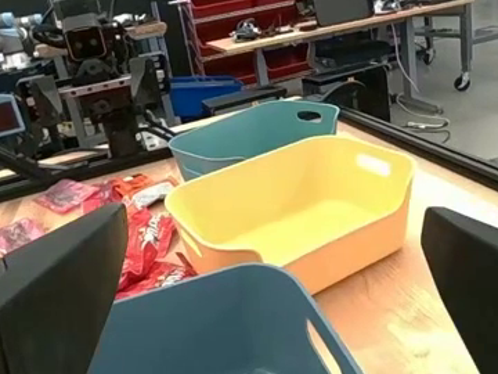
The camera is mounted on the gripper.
Please say whether the small teal plastic bin @ <209, 333> lies to the right of the robot's hand. Return a boolean.
Answer:
False
fingertips to the small teal plastic bin @ <209, 333>, forward component along the gripper's pointing direction only?
Answer:
Around 8.0 cm
